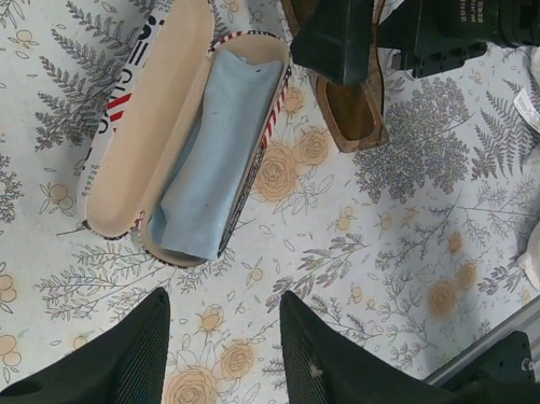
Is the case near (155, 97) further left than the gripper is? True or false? true
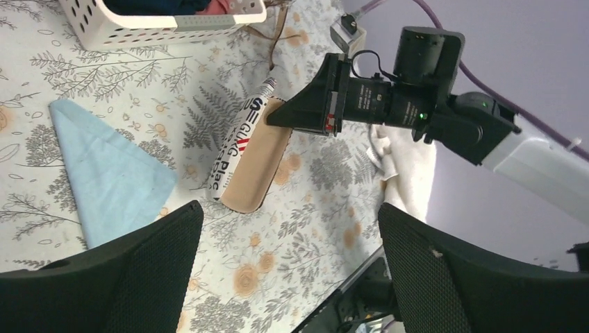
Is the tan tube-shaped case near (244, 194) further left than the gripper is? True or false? true
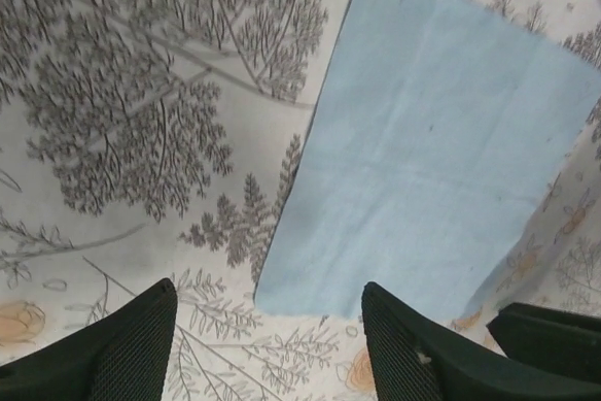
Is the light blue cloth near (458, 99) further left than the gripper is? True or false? false
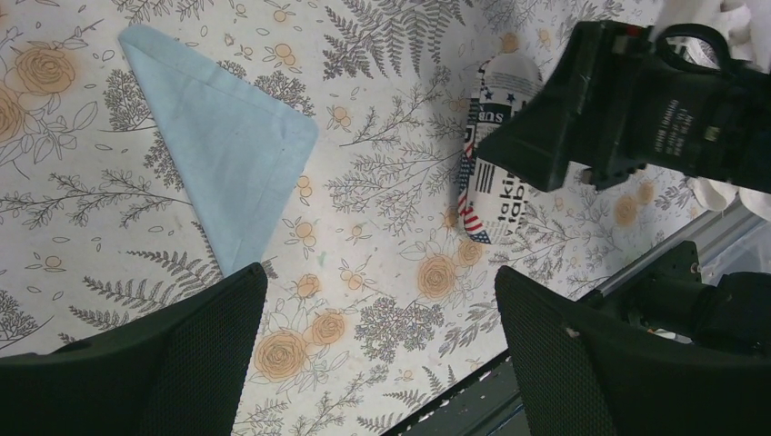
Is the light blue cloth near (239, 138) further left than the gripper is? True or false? true
